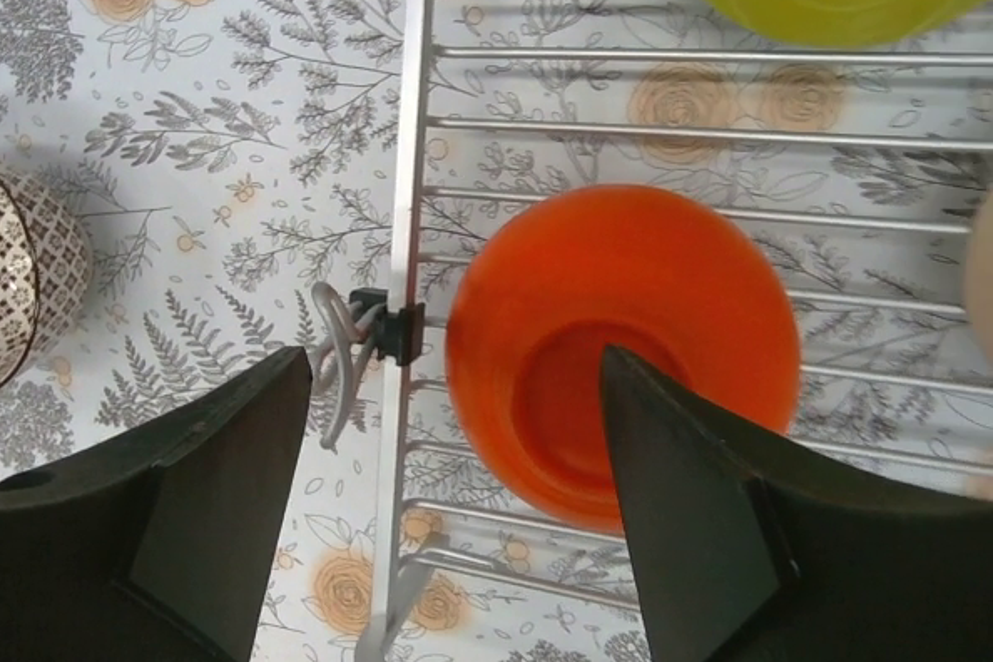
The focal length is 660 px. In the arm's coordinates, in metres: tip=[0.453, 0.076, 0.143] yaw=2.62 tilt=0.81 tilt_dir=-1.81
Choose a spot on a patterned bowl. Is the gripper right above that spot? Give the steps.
Patterned bowl: pixel (7, 253)
Spot straight below the gripper: (484, 336)
Error right in the image: about -0.205 m
Error up in the image: about 0.018 m
Image right, in the arm's axes = (cos(yaw), sin(yaw)) = (cos(2.62), sin(2.62)) = (-0.867, 0.498)
Image up, in the arm's axes = (-sin(yaw), cos(yaw)) = (-0.498, -0.867)
Move = error right * image right + error up * image up = -0.205 * (-0.867, 0.498) + 0.018 * (-0.498, -0.867) = (0.169, -0.118) m
Goal = tip + move = (0.453, 0.076) + (0.169, -0.118) = (0.622, -0.042) m
Length of the move = sqrt(0.169^2 + (-0.118)^2) = 0.206 m
Lined up (within 0.02 m)? 0.206 >= 0.02, so no
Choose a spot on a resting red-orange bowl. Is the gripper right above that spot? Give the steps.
Resting red-orange bowl: pixel (634, 268)
Spot straight below the gripper: (484, 336)
Error right in the image: about 0.038 m
Error up in the image: about 0.020 m
Image right, in the arm's axes = (cos(yaw), sin(yaw)) = (cos(2.62), sin(2.62)) = (-0.867, 0.498)
Image up, in the arm's axes = (-sin(yaw), cos(yaw)) = (-0.498, -0.867)
Move = error right * image right + error up * image up = 0.038 * (-0.867, 0.498) + 0.020 * (-0.498, -0.867) = (-0.043, 0.002) m
Goal = tip + move = (0.453, 0.076) + (-0.043, 0.002) = (0.410, 0.078) m
Length of the move = sqrt((-0.043)^2 + 0.002^2) = 0.043 m
Lined up (within 0.02 m)? 0.043 >= 0.02, so no
